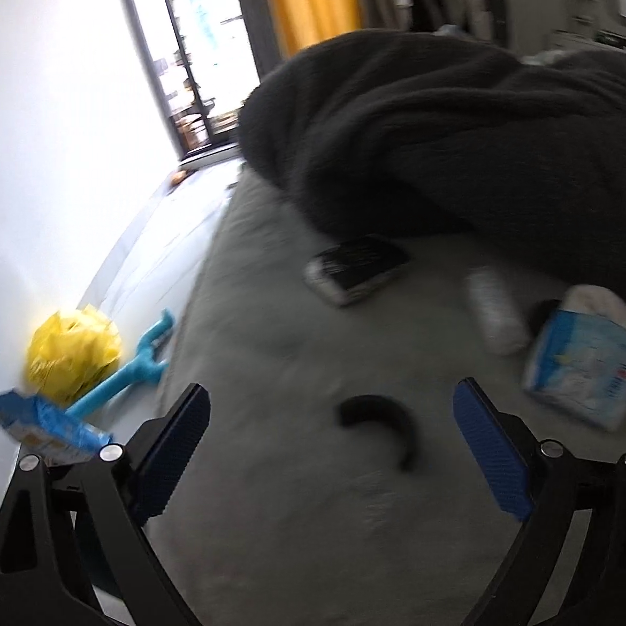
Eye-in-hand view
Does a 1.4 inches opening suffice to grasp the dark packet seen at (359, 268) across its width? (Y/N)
N

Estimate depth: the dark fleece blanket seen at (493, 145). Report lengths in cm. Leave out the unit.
20

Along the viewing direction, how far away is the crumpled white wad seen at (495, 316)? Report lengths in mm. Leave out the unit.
184

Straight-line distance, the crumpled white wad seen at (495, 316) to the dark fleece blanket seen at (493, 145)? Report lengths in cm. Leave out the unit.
12

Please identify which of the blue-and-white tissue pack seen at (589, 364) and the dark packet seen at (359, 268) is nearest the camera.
blue-and-white tissue pack

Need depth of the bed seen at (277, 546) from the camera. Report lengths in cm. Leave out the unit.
13

